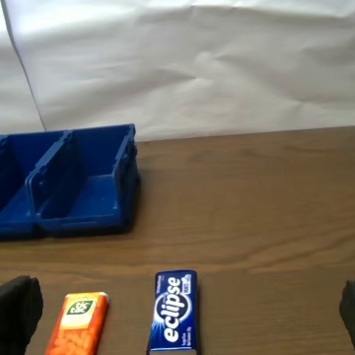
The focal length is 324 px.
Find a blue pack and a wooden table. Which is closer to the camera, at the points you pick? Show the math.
Blue pack: at (174, 311), depth: about 26.6 cm
Wooden table: at (326, 197), depth: about 42.2 cm
Depths: 26.6 < 42.2
Answer: blue pack
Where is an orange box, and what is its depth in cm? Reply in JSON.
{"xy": [78, 321], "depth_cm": 26.7}
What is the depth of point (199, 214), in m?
0.41
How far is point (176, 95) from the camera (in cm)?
55.2
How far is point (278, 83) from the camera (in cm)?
56.6
